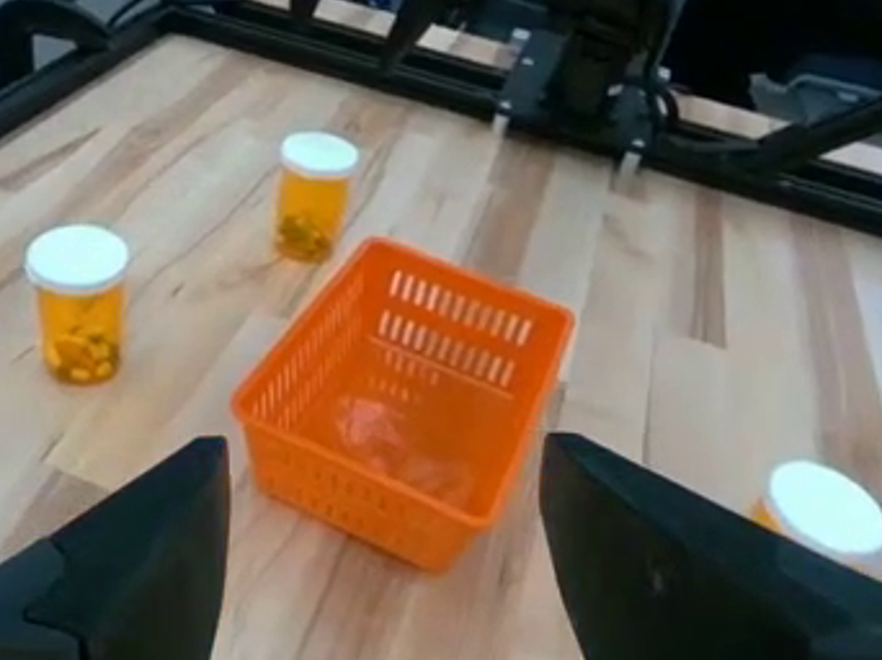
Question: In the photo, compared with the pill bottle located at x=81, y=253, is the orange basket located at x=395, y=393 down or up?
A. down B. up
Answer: A

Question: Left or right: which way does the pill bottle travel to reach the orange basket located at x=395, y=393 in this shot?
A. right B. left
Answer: A

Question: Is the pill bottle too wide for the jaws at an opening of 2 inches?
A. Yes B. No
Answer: B

